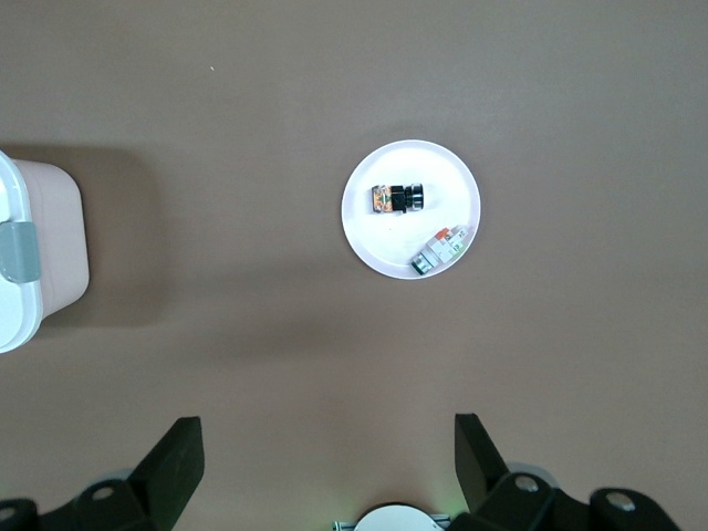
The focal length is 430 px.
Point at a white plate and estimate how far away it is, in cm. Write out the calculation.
Pixel: (387, 240)
Endpoints: (410, 139), (410, 279)
Size in the image = 279 - 139 = 140 px
Actual size ≈ 18.6 cm
Distance = focal length · actual size / size in the image = 430 · 18.6 / 140 = 57.1 cm
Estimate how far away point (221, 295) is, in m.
0.616
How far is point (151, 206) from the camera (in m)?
0.594
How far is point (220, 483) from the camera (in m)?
0.674
